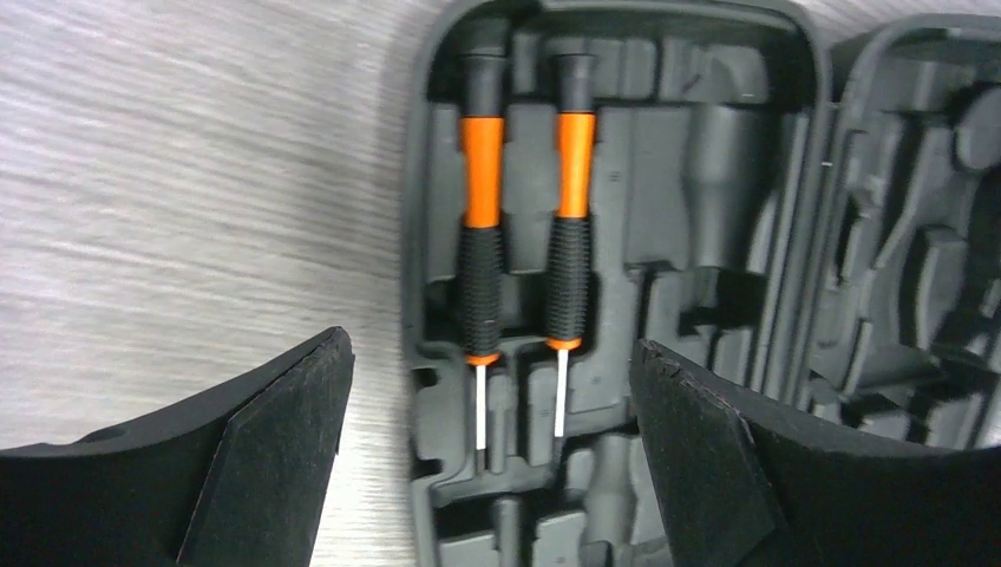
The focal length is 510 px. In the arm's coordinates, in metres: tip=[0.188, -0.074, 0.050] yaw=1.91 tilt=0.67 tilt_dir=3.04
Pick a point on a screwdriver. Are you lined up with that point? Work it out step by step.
Screwdriver: at (568, 271)
Going straight down, the gripper lands at: (474, 329)
Gap right in the image ≈ 0.031 m
Gap up in the image ≈ 0.018 m
Image right, in the arm's axes = (cos(yaw), sin(yaw)) = (cos(1.91), sin(1.91)) = (-0.333, 0.943)
Image up, in the arm's axes = (-sin(yaw), cos(yaw)) = (-0.943, -0.333)
Move = gap right * image right + gap up * image up = 0.031 * (-0.333, 0.943) + 0.018 * (-0.943, -0.333) = (-0.027, 0.023) m
New position = tip + move = (0.188, -0.074) + (-0.027, 0.023) = (0.161, -0.051) m
Distance to move = sqrt((-0.027)^2 + 0.023^2) = 0.035 m
Lined up (within 0.02 m)? 0.035 >= 0.02, so no
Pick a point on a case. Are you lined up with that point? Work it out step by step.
Case: at (793, 219)
Going straight down, the gripper lands at: (474, 329)
Gap right in the image ≈ 0.129 m
Gap up in the image ≈ 0.031 m
Image right, in the arm's axes = (cos(yaw), sin(yaw)) = (cos(1.91), sin(1.91)) = (-0.333, 0.943)
Image up, in the arm's axes = (-sin(yaw), cos(yaw)) = (-0.943, -0.333)
Move = gap right * image right + gap up * image up = 0.129 * (-0.333, 0.943) + 0.031 * (-0.943, -0.333) = (-0.072, 0.111) m
New position = tip + move = (0.188, -0.074) + (-0.072, 0.111) = (0.116, 0.037) m
Distance to move = sqrt((-0.072)^2 + 0.111^2) = 0.132 m
Lined up (within 0.02 m)? 0.132 >= 0.02, so no
